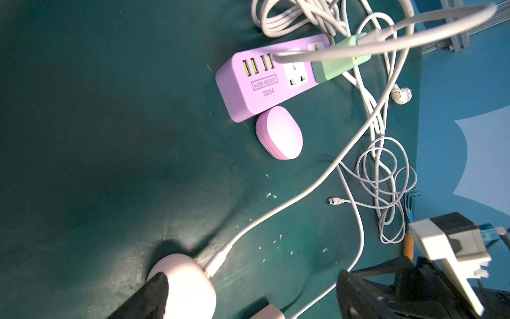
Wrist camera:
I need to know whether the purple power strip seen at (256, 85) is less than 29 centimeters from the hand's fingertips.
yep
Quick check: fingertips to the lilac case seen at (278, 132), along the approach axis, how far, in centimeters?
Still 11.9 centimeters.
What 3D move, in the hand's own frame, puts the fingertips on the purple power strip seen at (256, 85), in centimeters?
In the gripper's own frame, the offset from the fingertips to the purple power strip seen at (256, 85) is 0.5 centimeters to the right, 8.1 centimeters up and 11.1 centimeters forward.
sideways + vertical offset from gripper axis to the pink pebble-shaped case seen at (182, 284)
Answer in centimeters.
The sideways and vertical offset from the gripper's axis to the pink pebble-shaped case seen at (182, 284) is 5.0 centimeters to the left and 3.7 centimeters down.
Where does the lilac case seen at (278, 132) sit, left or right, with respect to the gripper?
Hmm, right.
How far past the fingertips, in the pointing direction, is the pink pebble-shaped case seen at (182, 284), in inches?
0.7 inches ahead.
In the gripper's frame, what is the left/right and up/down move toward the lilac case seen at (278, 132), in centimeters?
In the gripper frame, pointing the fingers straight at the lilac case seen at (278, 132) calls for a shift of 2.8 centimeters to the right and 4.0 centimeters up.
